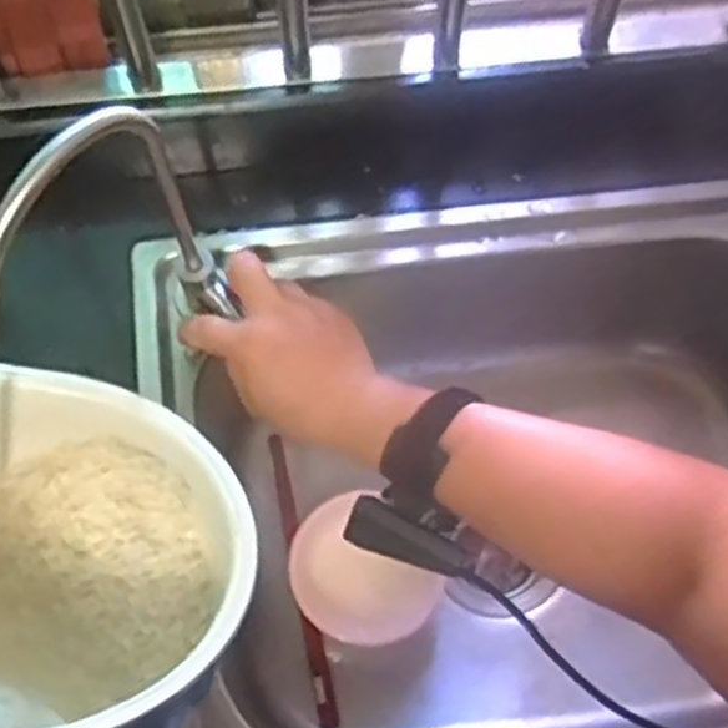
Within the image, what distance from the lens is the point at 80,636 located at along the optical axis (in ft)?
1.728

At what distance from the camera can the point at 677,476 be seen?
44.4 cm

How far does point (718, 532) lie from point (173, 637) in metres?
0.276

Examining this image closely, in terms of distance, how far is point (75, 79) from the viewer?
66.1 centimetres

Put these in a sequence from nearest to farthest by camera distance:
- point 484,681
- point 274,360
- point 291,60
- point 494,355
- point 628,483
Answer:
point 628,483, point 274,360, point 291,60, point 484,681, point 494,355

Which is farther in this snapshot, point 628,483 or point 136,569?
point 136,569

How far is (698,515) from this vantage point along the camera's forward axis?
1.383 feet

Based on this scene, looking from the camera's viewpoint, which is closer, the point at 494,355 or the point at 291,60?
the point at 291,60

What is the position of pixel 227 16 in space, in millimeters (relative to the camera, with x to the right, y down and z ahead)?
(-93, -233, 688)

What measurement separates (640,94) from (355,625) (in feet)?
1.388

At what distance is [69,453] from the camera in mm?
530

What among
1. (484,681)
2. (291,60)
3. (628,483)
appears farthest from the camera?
(484,681)

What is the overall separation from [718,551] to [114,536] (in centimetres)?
31.0

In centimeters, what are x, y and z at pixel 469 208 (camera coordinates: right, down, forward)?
(7.3, -10.6, 69.2)

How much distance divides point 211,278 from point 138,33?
5.92 inches

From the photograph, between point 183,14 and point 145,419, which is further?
point 183,14

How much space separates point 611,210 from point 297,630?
0.396 metres

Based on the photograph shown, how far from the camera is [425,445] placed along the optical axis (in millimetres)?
542

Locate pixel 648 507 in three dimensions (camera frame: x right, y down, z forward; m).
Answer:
(0.130, 0.066, 0.438)

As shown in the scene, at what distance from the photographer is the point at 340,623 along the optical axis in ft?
2.320

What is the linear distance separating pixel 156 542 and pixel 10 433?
0.100m

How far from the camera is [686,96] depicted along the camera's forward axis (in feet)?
2.268

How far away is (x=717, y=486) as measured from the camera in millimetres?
432
